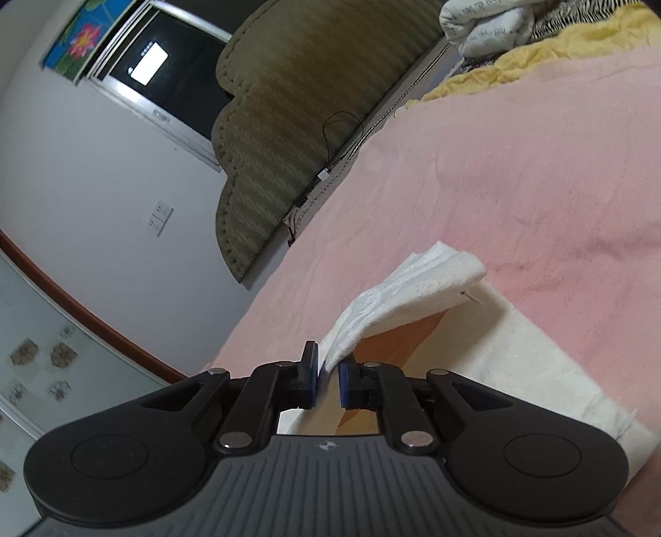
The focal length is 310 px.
What's the range from the camera to the spot at pixel (172, 278) in cm? A rough figure will do. 148
camera distance: the spot at pixel (304, 217) less than the spot at pixel (281, 187)? yes
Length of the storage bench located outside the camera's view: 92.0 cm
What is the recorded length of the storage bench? The recorded length of the storage bench is 92.0 cm.
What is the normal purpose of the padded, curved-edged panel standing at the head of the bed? It is a headboard, which is normally used to support a person's back when sitting up in bed.
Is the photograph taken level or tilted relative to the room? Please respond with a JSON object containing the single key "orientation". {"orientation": "tilted"}
Pick the nearer of the spot at (537, 54) and the spot at pixel (522, 222). spot at pixel (522, 222)
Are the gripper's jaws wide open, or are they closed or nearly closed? The gripper's jaws are nearly closed, with white material between them.
Depth reading at the spot at pixel (406, 136) in cm? A rough figure will do. 47
